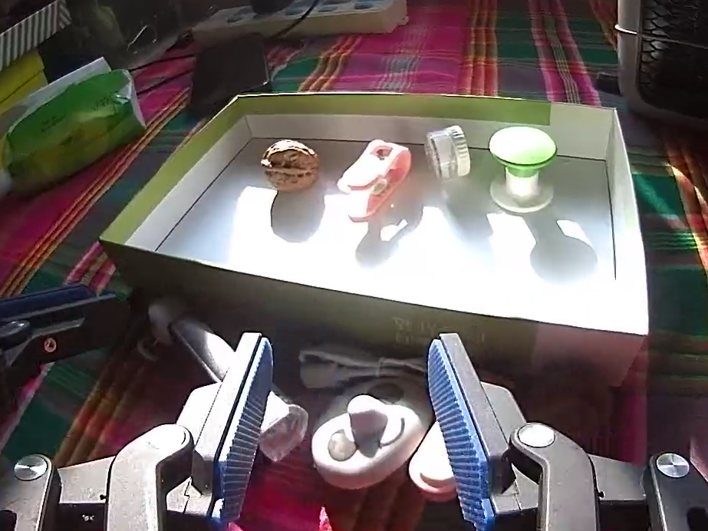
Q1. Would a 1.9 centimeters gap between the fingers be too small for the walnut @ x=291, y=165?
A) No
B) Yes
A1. B)

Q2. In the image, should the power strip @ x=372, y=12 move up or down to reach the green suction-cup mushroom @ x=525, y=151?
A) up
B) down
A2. B)

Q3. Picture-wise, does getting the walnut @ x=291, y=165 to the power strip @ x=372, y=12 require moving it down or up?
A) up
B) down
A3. A)

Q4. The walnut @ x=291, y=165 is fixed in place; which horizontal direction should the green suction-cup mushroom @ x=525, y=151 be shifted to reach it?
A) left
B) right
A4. A)

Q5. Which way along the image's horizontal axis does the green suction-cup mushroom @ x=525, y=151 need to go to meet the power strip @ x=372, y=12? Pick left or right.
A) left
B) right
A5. A)

